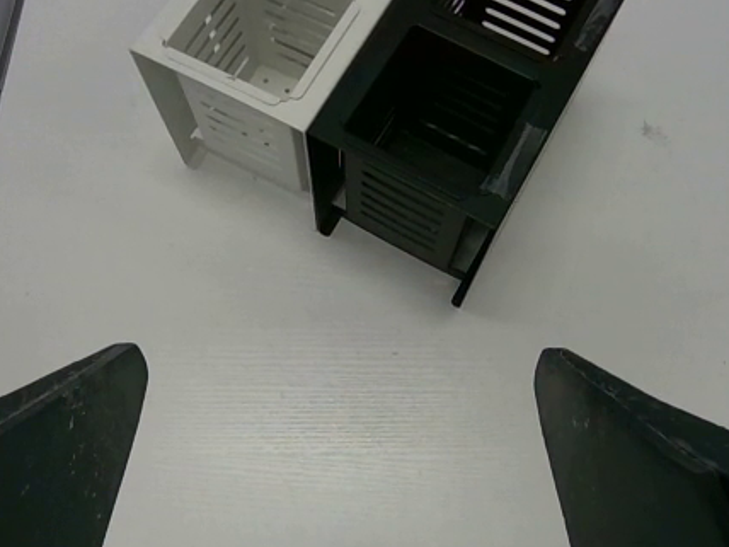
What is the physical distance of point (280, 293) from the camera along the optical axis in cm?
43.9

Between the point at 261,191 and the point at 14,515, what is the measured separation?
381 millimetres

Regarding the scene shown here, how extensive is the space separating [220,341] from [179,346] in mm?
26

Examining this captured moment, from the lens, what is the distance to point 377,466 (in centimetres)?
40.1

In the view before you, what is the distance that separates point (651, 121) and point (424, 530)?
1.076ft

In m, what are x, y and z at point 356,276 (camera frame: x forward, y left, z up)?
(0.442, 0.005, -0.002)

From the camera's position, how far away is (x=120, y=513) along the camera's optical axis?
39.1cm

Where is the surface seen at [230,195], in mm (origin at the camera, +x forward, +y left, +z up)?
(463, 93, 54)

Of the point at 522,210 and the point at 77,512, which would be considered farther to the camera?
the point at 522,210

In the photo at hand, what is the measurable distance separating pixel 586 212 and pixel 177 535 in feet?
1.102

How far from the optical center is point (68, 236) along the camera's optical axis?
0.453m

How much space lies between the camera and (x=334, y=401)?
0.414 metres

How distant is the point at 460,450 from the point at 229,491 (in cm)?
14.2

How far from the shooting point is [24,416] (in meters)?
0.099

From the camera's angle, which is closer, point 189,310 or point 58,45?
point 189,310

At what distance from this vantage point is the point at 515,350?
42.5 cm

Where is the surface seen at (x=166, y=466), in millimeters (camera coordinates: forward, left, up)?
(401, 120, -117)

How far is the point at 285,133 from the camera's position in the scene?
350mm

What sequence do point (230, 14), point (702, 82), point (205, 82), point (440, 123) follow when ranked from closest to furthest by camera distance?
point (205, 82), point (230, 14), point (440, 123), point (702, 82)

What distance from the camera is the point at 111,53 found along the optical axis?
19.85 inches

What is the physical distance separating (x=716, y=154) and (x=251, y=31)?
335 millimetres

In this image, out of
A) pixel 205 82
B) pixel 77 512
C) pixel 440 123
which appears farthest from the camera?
pixel 440 123

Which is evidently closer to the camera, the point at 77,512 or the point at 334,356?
the point at 77,512
